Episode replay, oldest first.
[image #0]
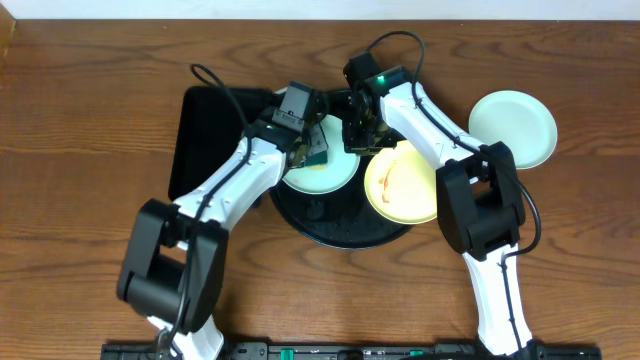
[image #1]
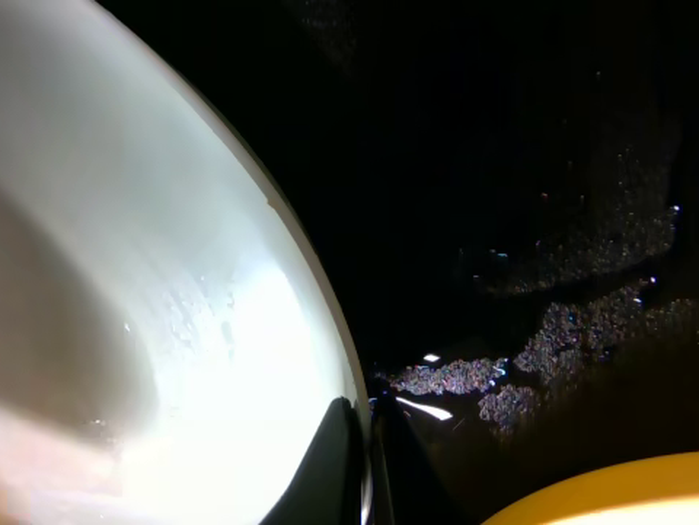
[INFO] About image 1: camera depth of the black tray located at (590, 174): 7.9cm.
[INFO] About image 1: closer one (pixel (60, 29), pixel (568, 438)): Pixel (60, 29).
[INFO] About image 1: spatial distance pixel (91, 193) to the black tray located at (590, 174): 9.3cm.
